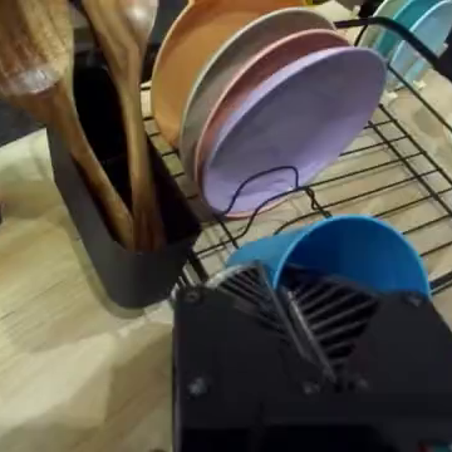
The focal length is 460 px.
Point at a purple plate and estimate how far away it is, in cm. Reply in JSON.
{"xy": [296, 121], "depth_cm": 39.7}
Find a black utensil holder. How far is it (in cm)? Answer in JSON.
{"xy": [137, 275], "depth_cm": 27.6}
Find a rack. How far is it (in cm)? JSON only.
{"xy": [388, 181], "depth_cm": 52.5}
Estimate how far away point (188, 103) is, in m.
0.350
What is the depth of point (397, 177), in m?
0.531
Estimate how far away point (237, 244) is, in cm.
42.8
